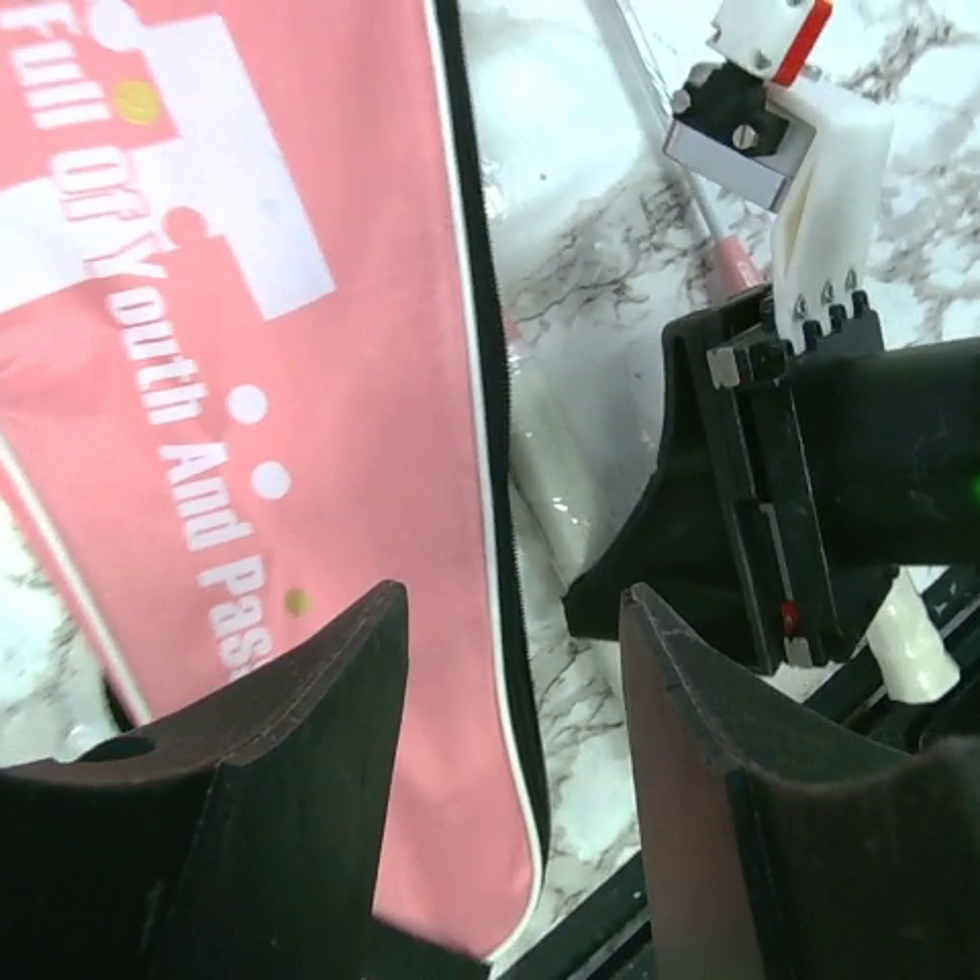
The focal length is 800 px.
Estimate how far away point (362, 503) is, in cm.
23.3
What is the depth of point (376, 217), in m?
0.23
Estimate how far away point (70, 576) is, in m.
0.22
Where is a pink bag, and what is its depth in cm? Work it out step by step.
Pixel: (197, 297)
Edges: (4, 495), (504, 449)
Size in pixels = sqrt((504 - 4)^2 + (495 - 449)^2) = 502 px
Physical size: about 14.3 cm
Depth = focal length * physical size / size in pixels = 800 * 14.3 / 502 = 22.8 cm
